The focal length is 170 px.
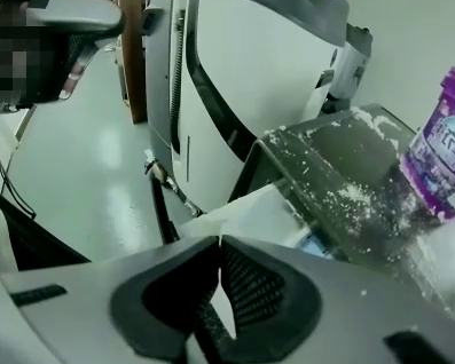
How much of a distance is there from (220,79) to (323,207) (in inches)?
14.24

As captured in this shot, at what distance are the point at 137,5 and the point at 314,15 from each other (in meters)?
1.213

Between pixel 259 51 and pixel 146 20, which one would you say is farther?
pixel 146 20

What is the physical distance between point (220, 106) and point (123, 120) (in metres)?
1.405

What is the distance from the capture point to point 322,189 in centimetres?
14.7

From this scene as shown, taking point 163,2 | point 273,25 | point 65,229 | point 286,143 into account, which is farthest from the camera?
point 65,229

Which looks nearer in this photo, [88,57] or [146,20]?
[88,57]

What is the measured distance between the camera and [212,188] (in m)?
0.634

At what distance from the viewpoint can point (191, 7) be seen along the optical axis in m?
0.276

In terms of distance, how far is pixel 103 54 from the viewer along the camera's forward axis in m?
2.119

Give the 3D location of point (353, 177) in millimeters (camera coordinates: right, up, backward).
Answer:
(136, 1, -166)

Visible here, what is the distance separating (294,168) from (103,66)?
10.215 ft

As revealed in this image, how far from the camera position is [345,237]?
0.398 feet

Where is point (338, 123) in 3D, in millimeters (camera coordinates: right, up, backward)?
(177, 87, -237)

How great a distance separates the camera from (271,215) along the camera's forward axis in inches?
7.00

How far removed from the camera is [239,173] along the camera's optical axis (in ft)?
1.711

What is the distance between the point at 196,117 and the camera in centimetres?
47.1

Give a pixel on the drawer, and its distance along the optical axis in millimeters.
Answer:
(248, 203), 180 millimeters
